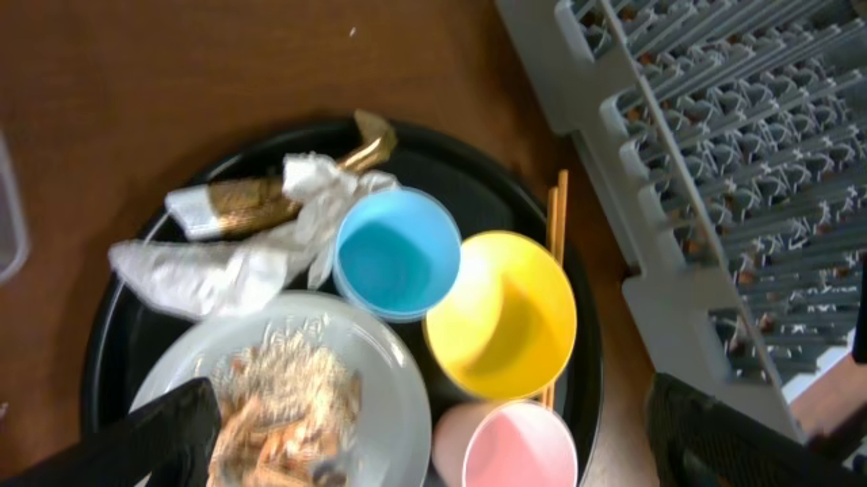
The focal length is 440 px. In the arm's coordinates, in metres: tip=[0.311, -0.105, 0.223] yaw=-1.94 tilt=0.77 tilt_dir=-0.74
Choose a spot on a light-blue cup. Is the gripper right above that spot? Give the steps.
Light-blue cup: pixel (398, 236)
Spot straight below the gripper: (323, 369)
Offset right in the picture ≈ 0.041 m
Offset up in the picture ≈ 0.090 m
Picture right, in the arm's axes = (cos(yaw), sin(yaw)) = (cos(-1.94), sin(-1.94)) = (-0.361, -0.933)
Picture up, in the arm's axes = (-sin(yaw), cos(yaw)) = (0.933, -0.361)
Move = offset right × picture right + offset up × picture up = 0.041 × (-0.361, -0.933) + 0.090 × (0.933, -0.361) = (0.069, -0.071) m
Goal = tip + move = (0.311, -0.105) + (0.069, -0.071) = (0.380, -0.176) m
Length of the move = √(0.069² + (-0.071)²) = 0.099 m
Lined up (within 0.02 m)? 0.099 ≥ 0.02, so no
